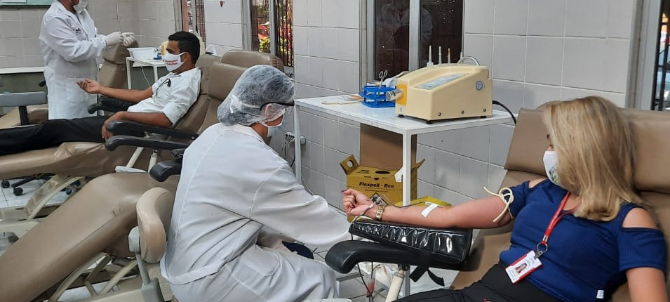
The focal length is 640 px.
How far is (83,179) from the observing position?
13.0 ft

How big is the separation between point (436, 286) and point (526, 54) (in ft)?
3.56

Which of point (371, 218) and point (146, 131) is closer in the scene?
point (371, 218)

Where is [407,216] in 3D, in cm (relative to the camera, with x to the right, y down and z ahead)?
(23, 21, 202)

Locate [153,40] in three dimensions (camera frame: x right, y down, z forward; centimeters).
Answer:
(-204, -124, 724)

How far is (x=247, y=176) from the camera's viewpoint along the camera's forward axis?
199 cm

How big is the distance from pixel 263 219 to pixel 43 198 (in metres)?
2.05

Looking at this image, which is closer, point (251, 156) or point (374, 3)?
point (251, 156)

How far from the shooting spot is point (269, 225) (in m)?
2.06

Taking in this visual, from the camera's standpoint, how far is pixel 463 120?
98.9 inches

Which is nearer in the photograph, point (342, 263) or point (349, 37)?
point (342, 263)

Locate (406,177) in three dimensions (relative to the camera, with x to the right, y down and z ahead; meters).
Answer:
(0.27, 0.10, 2.40)

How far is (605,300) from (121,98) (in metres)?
3.21

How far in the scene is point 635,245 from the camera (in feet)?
4.92

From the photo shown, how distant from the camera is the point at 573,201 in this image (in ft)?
5.51

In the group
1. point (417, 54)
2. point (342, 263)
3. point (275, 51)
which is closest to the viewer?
point (342, 263)

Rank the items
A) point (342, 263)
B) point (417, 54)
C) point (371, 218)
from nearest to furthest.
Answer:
point (342, 263)
point (371, 218)
point (417, 54)

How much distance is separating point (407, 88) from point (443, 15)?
93 centimetres

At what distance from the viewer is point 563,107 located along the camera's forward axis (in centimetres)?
164

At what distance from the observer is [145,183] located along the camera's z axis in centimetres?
272

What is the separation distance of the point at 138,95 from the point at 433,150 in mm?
1889

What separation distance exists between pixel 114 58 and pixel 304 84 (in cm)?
134

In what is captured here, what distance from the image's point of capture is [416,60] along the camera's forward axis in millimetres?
3458
